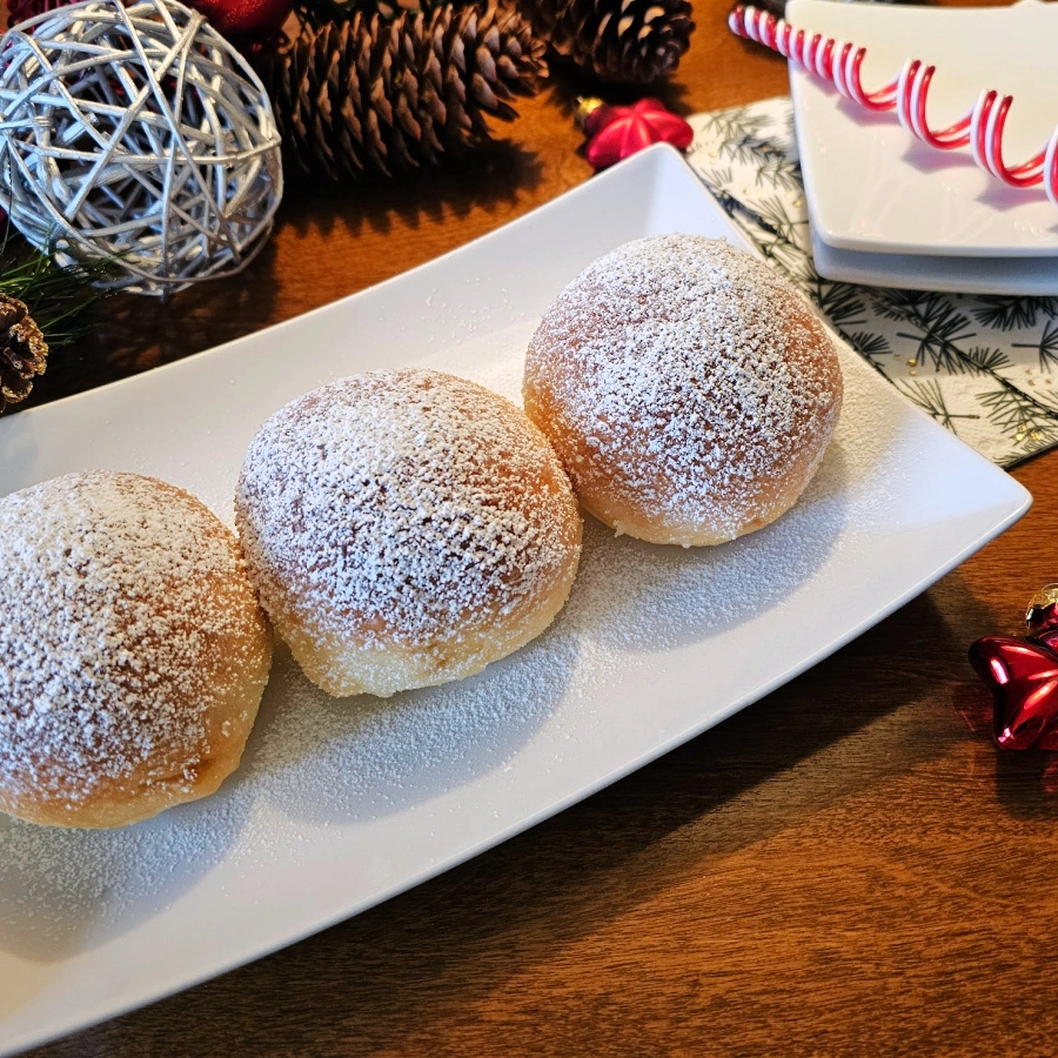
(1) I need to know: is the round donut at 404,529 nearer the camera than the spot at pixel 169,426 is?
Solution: Yep.
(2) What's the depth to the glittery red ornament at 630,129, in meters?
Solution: 0.464 meters.
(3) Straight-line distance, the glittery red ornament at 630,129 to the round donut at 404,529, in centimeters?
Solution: 19.2 centimeters.
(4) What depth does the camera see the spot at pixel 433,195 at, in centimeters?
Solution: 47.0 centimeters.
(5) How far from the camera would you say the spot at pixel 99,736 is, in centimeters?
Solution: 32.9 centimeters.
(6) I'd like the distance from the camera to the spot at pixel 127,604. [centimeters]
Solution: 33.3 centimeters.
